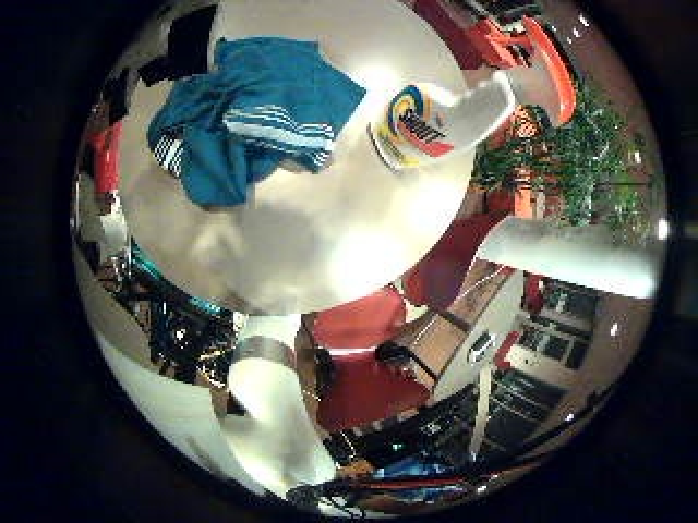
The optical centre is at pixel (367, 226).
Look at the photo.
Which of the spot at (x=293, y=81) or the spot at (x=428, y=341) is the shorter distance from the camera?
The spot at (x=293, y=81).
How much farther into the scene does the wooden counter at (x=448, y=349) lie than the spot at (x=330, y=225)? A rough figure will do.
Approx. 148 centimetres.
please estimate depth for the round white table at (x=284, y=240)
A rough figure will do.
Approx. 22 centimetres.
At what distance from the camera does the spot at (x=326, y=103) appear? A rough figure will do.
Approx. 23 centimetres.
Let me check the distance from the spot at (x=330, y=225) to the round white table at (x=284, y=240). A rough figure will do.
Approx. 7 centimetres.
